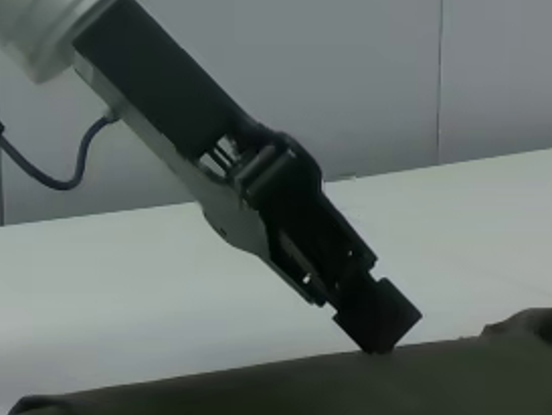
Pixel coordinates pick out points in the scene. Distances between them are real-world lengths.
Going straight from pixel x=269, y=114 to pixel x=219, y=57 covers 0.066 m.
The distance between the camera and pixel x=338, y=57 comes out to 0.998 m.
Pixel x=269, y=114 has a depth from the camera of 0.981 m.
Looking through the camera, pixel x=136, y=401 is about 0.516 m away.
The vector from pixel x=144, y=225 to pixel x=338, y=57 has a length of 0.253 m.
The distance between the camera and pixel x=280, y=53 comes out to 0.972 m.
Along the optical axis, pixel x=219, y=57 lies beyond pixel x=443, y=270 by 0.211 m.
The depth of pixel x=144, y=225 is 0.836 m.
